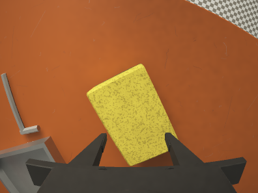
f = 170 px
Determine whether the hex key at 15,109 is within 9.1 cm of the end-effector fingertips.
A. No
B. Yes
A. No
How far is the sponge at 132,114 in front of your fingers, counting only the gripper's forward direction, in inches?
0.9 in
